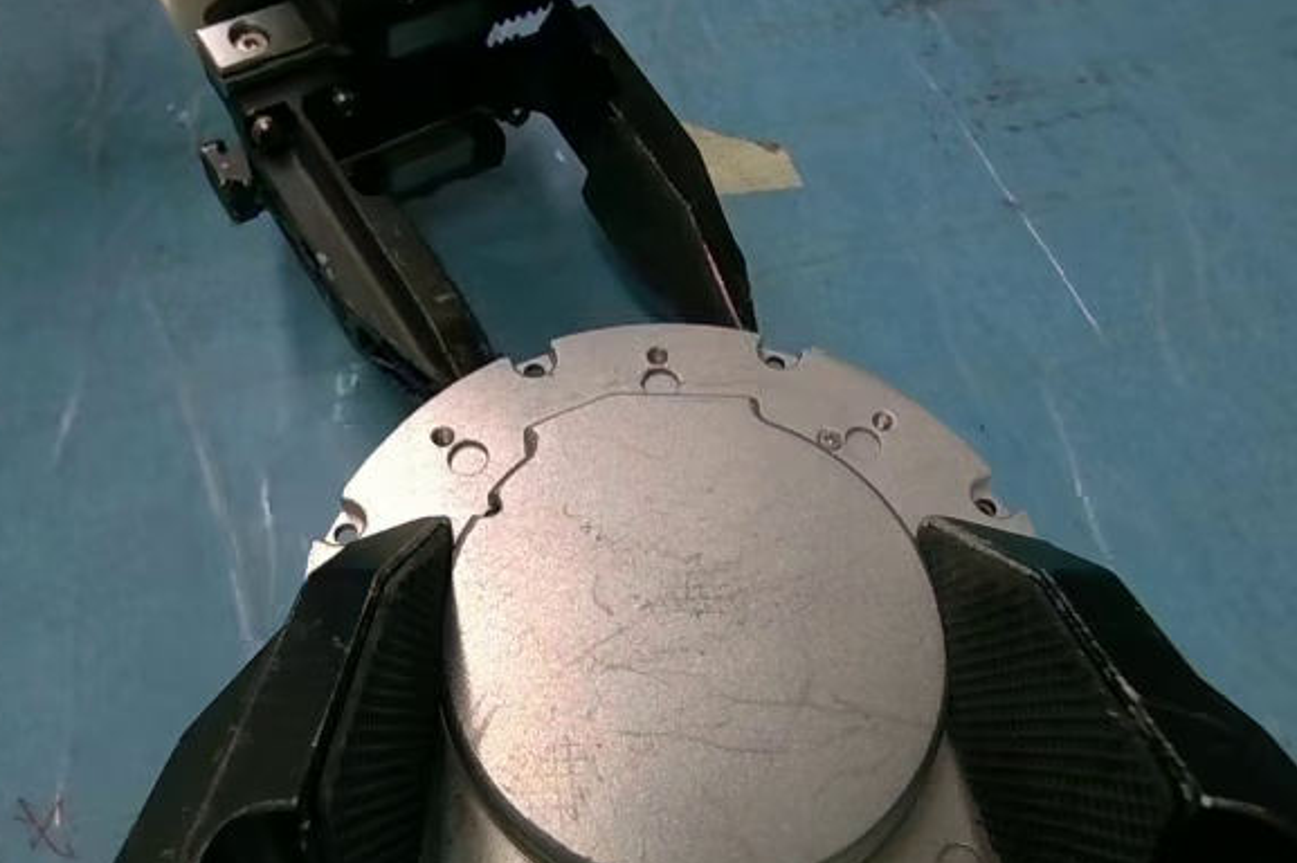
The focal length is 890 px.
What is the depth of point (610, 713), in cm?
8.7
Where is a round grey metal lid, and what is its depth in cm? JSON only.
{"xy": [697, 652], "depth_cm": 9.1}
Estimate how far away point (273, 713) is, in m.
0.07
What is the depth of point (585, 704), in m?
0.09
